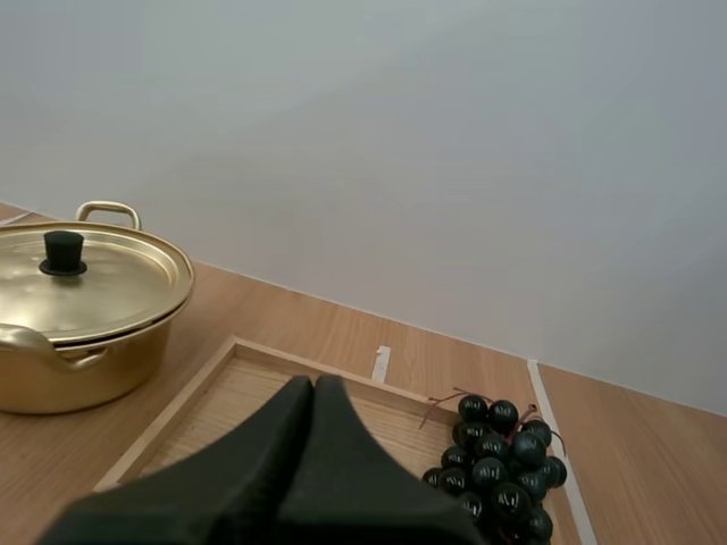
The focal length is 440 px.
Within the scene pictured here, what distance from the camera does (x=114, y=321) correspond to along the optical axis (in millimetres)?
269

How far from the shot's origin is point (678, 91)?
371 mm

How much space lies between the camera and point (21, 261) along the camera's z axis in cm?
30.1

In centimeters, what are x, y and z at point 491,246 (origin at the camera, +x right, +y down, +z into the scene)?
(12.9, -3.1, 45.6)

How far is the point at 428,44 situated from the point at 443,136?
0.08m

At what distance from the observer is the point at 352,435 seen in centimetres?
8.2

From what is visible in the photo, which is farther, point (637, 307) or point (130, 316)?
point (637, 307)

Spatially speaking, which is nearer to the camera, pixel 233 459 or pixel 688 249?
pixel 233 459

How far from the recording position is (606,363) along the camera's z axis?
48.7cm

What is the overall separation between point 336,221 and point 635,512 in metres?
0.36

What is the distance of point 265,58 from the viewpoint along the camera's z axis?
0.42 metres

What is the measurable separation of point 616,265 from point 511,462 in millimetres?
267

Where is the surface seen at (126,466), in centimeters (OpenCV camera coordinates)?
(-13.2, 10.5, 24.1)

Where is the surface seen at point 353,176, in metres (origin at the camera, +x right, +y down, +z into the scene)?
(-0.013, -0.102, 0.449)

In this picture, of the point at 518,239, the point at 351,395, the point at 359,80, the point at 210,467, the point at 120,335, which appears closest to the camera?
the point at 210,467

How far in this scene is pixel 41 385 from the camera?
264 millimetres

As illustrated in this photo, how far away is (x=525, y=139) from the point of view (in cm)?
40.7

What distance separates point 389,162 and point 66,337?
309 mm

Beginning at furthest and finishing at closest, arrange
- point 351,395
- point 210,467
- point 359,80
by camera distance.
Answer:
point 359,80 → point 351,395 → point 210,467

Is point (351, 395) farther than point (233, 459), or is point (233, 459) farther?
point (351, 395)

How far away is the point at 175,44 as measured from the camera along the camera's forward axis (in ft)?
1.39

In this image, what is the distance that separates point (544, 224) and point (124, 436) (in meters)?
0.40

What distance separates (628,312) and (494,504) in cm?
31.9
